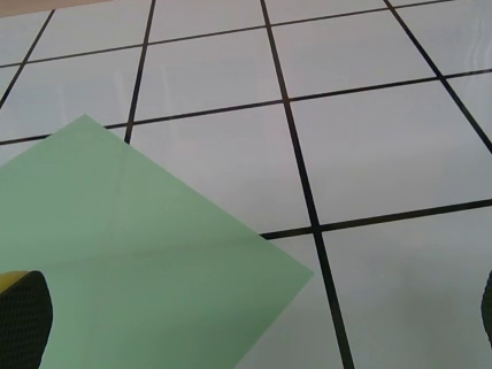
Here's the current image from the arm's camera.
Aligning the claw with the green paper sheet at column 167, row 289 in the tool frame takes 4.2 cm left and 8.0 cm down.
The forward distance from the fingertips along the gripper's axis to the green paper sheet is 7.8 cm.
